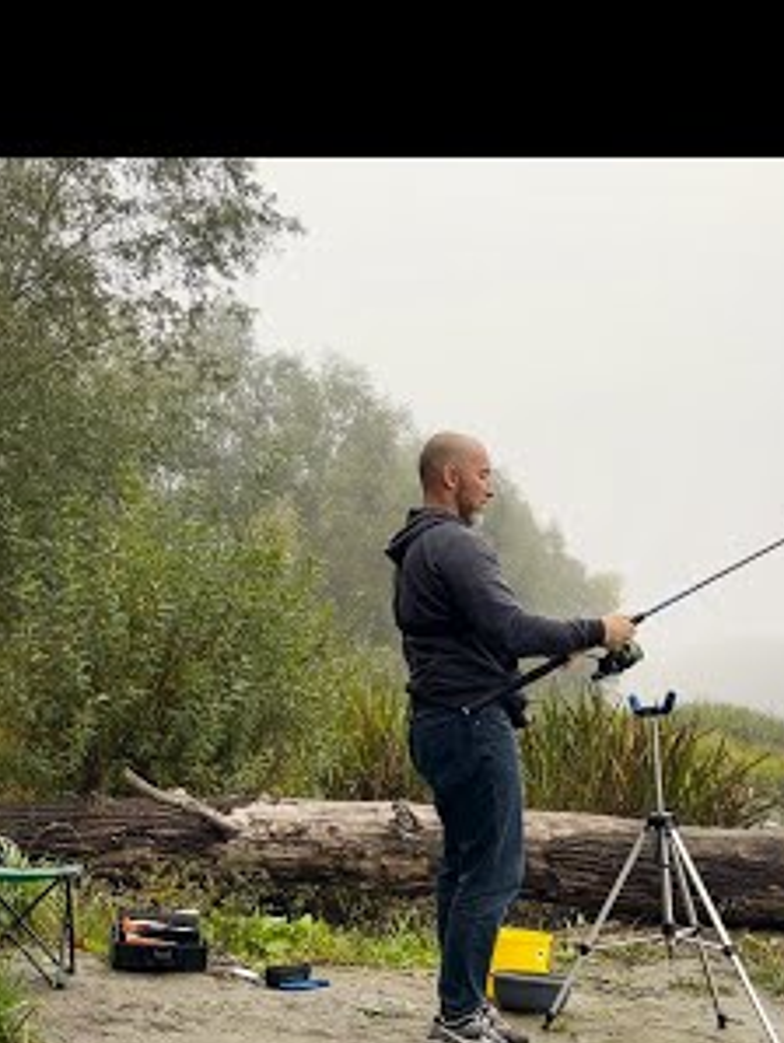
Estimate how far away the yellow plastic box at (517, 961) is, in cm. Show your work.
Endpoints: (549, 932), (491, 994)
True size ≈ 27.5 cm
Size in pixels = √((549 - 491)² + (994 - 932)²) = 85 px
Focal length ≈ 1680 px
Depth = focal length × true size / size in pixels = 1680 × 27.5 / 85 = 543.5 cm
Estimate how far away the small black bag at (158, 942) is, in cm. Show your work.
Endpoints: (109, 948), (208, 948)
True size ≈ 32.2 cm
Size in pixels = 208 - 109 = 99 px
Depth = focal length × true size / size in pixels = 1680 × 32.2 / 99 = 546.4 cm
